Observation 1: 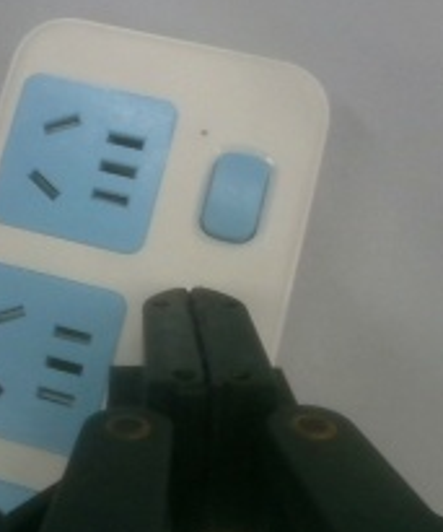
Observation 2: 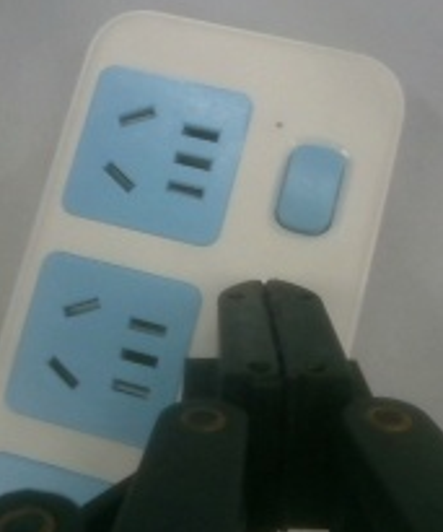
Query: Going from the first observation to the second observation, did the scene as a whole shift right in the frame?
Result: Yes
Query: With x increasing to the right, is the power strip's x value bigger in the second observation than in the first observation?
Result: Yes
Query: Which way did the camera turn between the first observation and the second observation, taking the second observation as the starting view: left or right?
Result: Right
